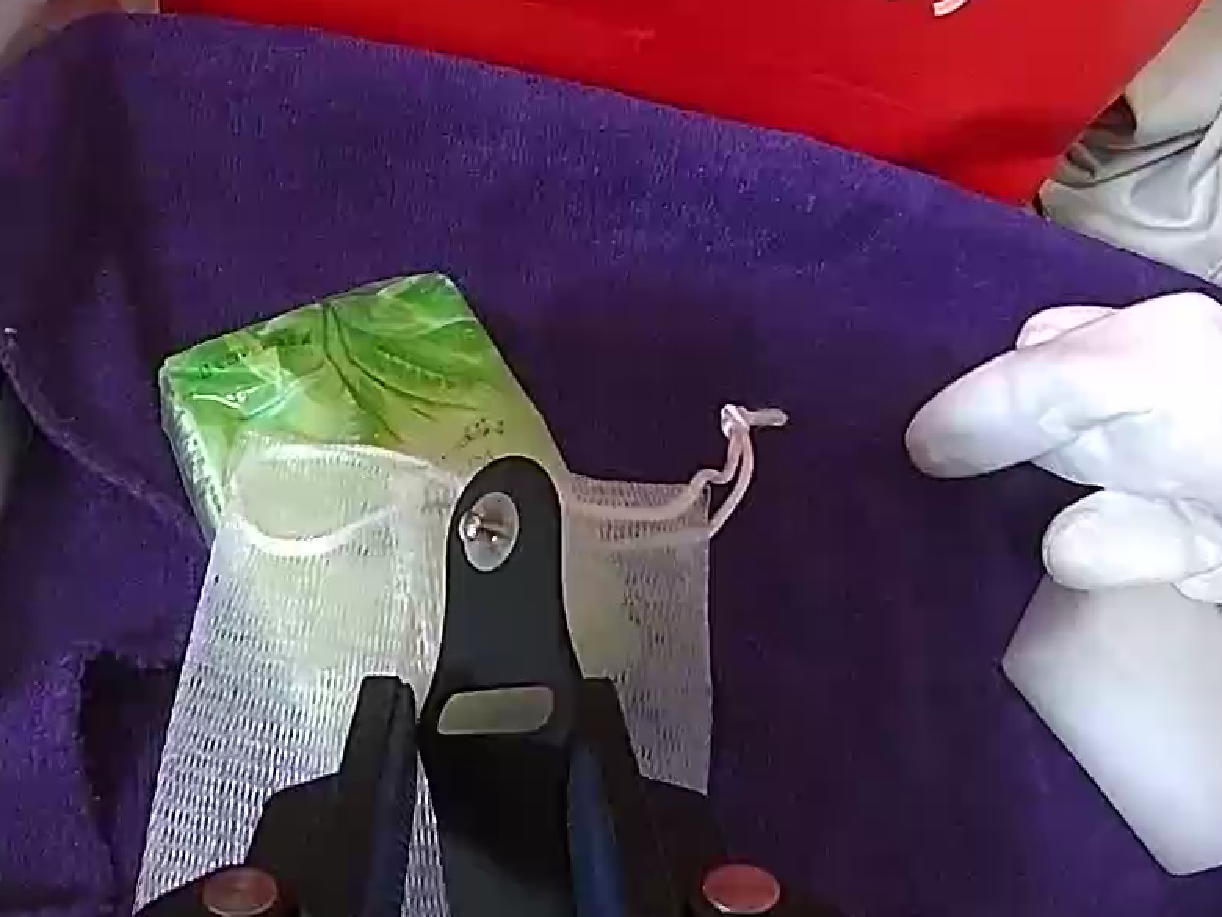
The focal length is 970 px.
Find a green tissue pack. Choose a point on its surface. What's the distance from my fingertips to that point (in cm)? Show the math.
Where the fingertips would meet: at (482, 715), depth ≈ 13.1 cm
Green tissue pack: at (398, 361), depth ≈ 15.5 cm
Forward = object depth − fingertip depth = 15.5 − 13.1 = 2.4 cm
Right of the fingertips ≈ -1.4 cm
Down from the fingertips ≈ -5.1 cm
Straight-line distance = √(forward² + right² + down²) = √(2.4² + (-1.4)² + (-5.1)²) = 5.8 cm
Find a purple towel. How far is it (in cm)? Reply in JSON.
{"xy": [154, 184], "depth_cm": 17.1}
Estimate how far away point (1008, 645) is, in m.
0.189
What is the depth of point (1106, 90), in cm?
18.3
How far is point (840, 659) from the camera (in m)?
0.178
